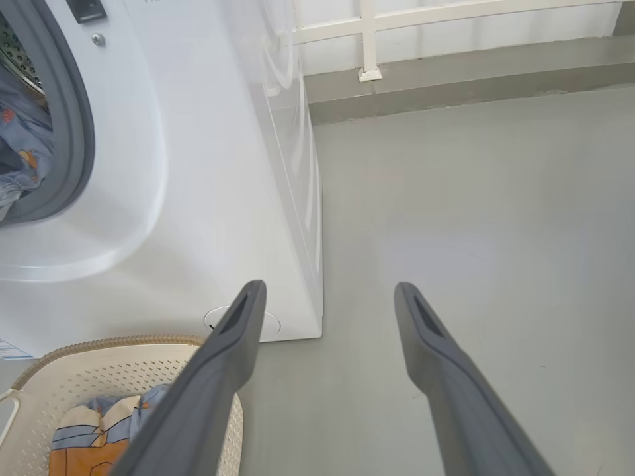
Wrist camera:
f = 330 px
How far is the spot at pixel (x=524, y=108) to the spot at pixel (x=144, y=404)? Answer in cm.
Answer:
111
What's the distance to the spot at pixel (x=130, y=379) from the camera position? Answer in cm.
Answer:
45
Camera distance of the spot at pixel (x=144, y=404)? Answer in cm.
Answer:
45
What distance is the spot at pixel (x=378, y=152) from the camera at? Answer in cm.
Answer:
85
What's the range from the camera to the spot at pixel (x=524, y=108)? Answer in cm.
Answer:
90
As seen in the photo, which lies farther from the camera: the spot at pixel (x=355, y=242) or the spot at pixel (x=409, y=422)?
Answer:
spot at pixel (x=355, y=242)
